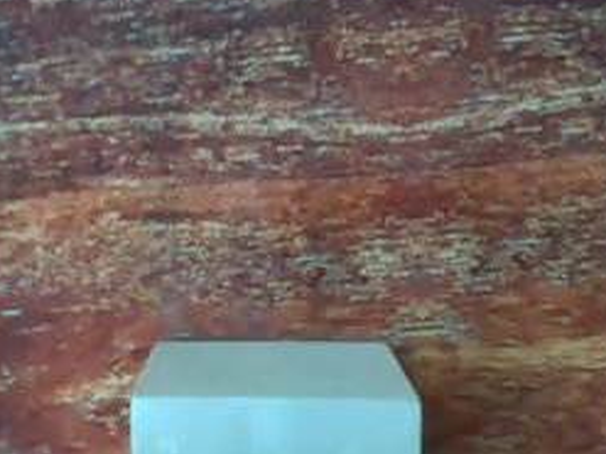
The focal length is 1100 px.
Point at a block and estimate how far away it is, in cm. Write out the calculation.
Position in the image: (273, 420)
Edge pixels: (131, 445), (420, 445)
Size in pixels = 420 - 131 = 289 px
Actual size ≈ 4.8 cm
Depth = focal length × actual size / size in pixels = 1100 × 4.8 / 289 = 18.3 cm
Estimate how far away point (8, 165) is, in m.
0.279
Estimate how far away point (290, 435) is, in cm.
18.3
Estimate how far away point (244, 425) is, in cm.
18.3
